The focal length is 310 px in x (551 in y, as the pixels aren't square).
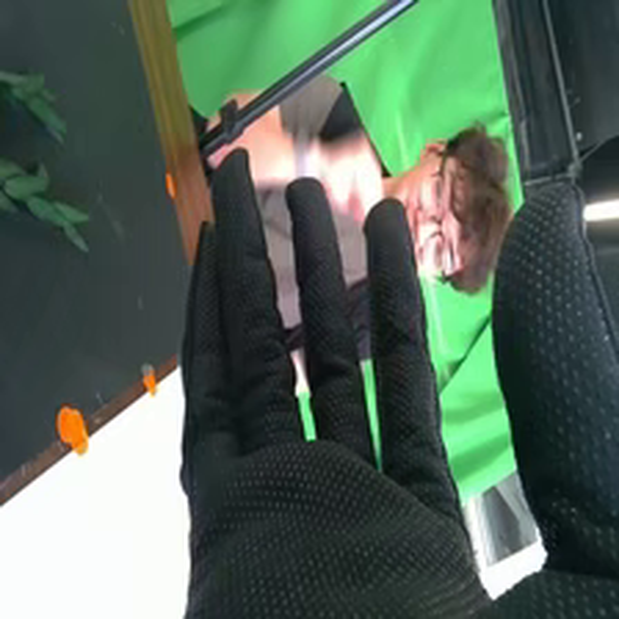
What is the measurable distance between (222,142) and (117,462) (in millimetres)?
409

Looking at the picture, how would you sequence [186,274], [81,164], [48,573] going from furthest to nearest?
[186,274] → [81,164] → [48,573]

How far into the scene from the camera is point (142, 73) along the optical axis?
390 millimetres

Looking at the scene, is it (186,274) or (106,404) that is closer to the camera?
(106,404)

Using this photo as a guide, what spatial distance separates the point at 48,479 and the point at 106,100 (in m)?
0.219

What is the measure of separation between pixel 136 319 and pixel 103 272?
42mm

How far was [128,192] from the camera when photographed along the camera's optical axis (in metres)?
0.318

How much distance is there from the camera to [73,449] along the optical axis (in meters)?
0.203

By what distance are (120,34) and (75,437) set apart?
10.91 inches

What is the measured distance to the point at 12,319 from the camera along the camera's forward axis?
7.17 inches

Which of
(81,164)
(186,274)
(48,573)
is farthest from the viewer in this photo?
(186,274)

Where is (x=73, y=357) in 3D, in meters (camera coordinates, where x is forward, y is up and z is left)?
(0.217, -0.020, 0.168)

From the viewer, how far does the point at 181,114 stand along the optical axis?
0.494 m

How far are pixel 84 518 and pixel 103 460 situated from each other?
0.092 feet

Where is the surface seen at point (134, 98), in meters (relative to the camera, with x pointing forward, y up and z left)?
(0.362, 0.138, 0.208)

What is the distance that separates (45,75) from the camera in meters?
0.239

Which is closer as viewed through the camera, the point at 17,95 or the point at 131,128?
the point at 17,95

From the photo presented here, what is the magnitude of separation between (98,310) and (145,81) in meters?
0.224

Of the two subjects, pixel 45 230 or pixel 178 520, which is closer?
pixel 45 230

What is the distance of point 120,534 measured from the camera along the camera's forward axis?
0.226 m

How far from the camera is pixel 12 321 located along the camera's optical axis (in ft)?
0.596

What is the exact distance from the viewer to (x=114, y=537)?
0.221 meters

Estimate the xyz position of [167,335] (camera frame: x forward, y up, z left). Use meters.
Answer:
(0.341, -0.017, 0.159)
